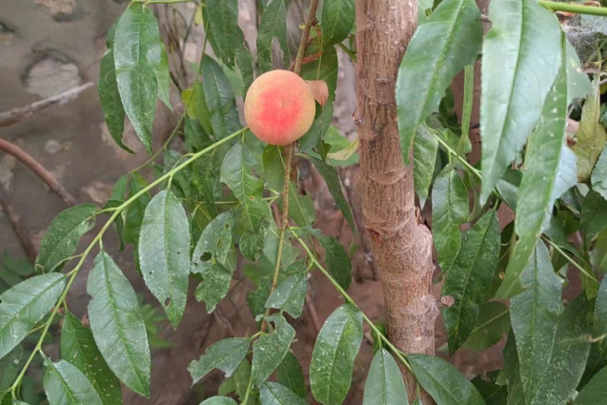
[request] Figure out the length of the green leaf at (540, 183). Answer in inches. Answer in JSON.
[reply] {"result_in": 5.2}
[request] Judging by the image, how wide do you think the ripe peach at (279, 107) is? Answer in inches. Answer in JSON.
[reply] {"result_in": 2.2}
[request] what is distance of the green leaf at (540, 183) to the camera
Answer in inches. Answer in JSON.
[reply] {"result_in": 15.0}
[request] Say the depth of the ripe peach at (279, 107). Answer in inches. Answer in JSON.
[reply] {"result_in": 21.7}
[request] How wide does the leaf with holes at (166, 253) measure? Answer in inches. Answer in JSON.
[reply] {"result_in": 1.4}
